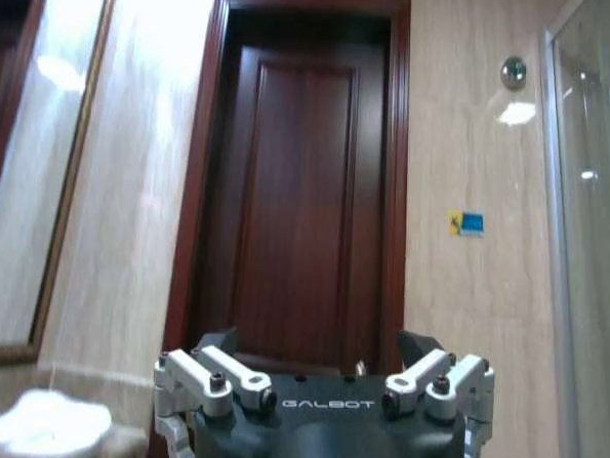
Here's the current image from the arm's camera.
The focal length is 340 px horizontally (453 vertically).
Distance of the point at (91, 417) from the lens? Answer in inches.
32.2 inches

Report the depth value at the point at (574, 46). Answer in inches.
45.8 inches

How far off is the point at (392, 99) from whoever took this picture? Answer in inches.
47.6 inches

So how far away from us is the point at (74, 159) in this picture? Answer in inches.
42.6 inches

